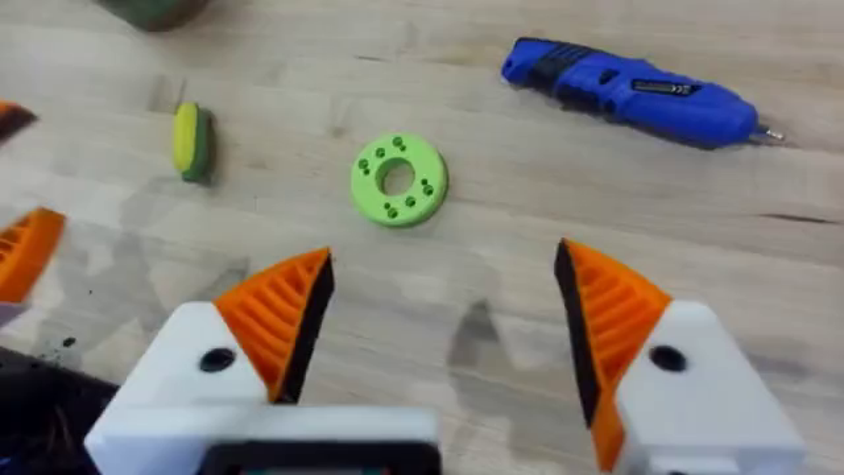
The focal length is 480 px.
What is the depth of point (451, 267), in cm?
43.2
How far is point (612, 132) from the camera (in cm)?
42.5
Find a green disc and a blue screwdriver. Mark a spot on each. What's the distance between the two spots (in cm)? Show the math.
Green disc: pixel (393, 210), depth ≈ 43.7 cm
Blue screwdriver: pixel (687, 110), depth ≈ 37.7 cm
Difference in the image plane ≈ 24.6 cm
Depth difference = 43.7 - 37.7 = 6.0 cm
Straight-line distance = sqrt(difference in the image plane^2 + depth difference^2) = sqrt(24.6^2 + 6.0^2) = 25.3 cm
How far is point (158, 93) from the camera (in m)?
0.553
